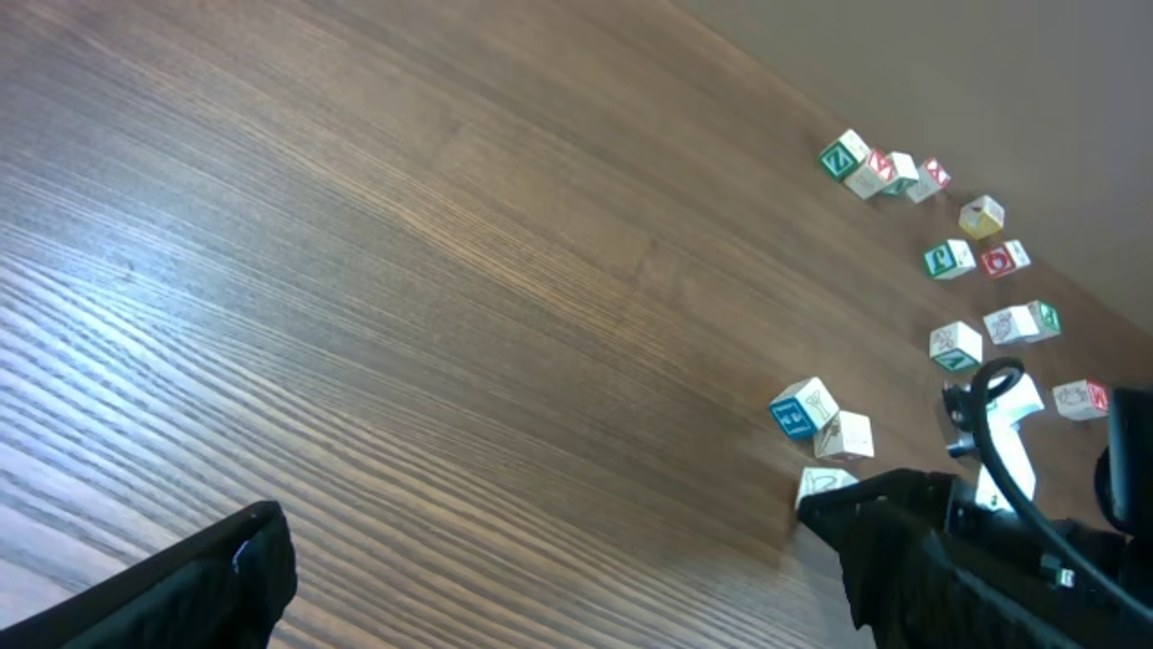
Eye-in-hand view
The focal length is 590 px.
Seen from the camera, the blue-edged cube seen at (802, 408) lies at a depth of 40.3 cm.
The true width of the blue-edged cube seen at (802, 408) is 4.0 cm.
